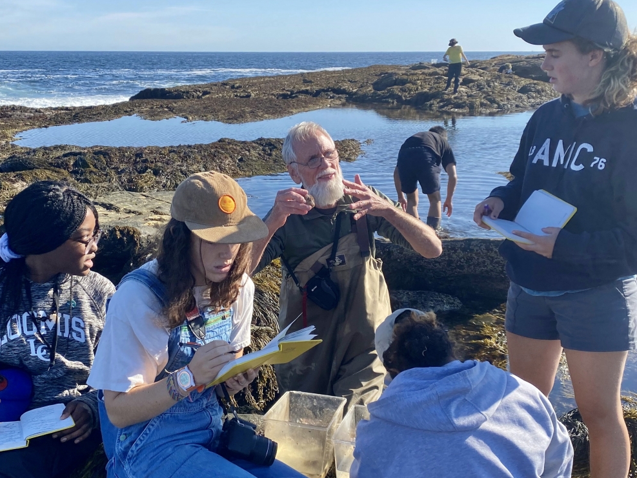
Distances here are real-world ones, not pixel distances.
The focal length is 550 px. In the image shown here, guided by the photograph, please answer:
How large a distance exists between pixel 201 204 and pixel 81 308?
0.93m

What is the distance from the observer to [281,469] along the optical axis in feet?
7.64

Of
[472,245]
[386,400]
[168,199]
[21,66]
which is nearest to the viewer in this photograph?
[386,400]

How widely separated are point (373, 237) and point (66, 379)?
191cm

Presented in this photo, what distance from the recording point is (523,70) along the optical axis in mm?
34667

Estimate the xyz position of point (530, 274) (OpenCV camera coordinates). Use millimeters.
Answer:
(982, 166, 2550)

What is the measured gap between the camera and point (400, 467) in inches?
71.9

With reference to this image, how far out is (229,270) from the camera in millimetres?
2305

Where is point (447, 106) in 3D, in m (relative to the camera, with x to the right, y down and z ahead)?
(5.63, -5.79, 23.99)

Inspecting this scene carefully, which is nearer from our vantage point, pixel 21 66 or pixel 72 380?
pixel 72 380

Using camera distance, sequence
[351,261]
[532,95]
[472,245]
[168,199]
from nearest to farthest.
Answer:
1. [351,261]
2. [472,245]
3. [168,199]
4. [532,95]

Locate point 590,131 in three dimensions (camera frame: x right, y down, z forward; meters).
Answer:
(1.16, -0.46, 2.35)

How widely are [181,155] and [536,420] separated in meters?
11.2

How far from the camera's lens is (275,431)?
2724 millimetres

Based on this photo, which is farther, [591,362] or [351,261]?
[351,261]

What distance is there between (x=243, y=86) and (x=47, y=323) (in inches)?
1366

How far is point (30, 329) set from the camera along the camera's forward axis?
2488mm

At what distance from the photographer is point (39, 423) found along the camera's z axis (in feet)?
7.76

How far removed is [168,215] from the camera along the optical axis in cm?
582

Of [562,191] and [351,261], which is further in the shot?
[351,261]

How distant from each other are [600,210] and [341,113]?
21697 mm

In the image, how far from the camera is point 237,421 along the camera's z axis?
232 cm

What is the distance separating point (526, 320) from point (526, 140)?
35.6 inches
